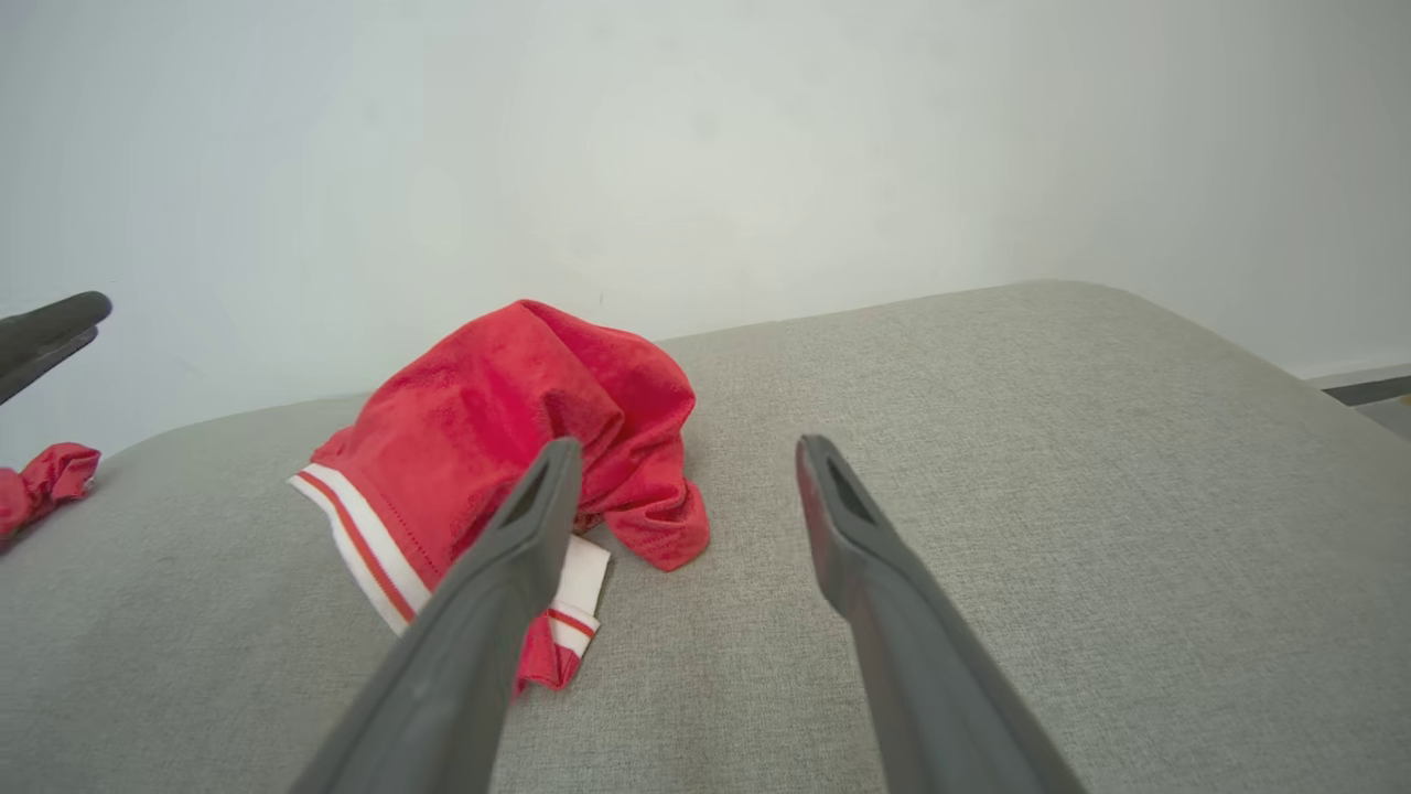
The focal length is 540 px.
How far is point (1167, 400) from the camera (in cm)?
30.7
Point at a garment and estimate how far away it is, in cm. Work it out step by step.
Position in the image: (531, 378)
Edges: (312, 499), (686, 415)
Span in the image = sqrt((686 - 312)^2 + (499 - 415)^2) = 383 px
Real span ≈ 15.6 cm
Depth = focal length * real span / span in the image = 540 * 15.6 / 383 = 22.0 cm
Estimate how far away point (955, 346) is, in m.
0.393
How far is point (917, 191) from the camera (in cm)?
61.1
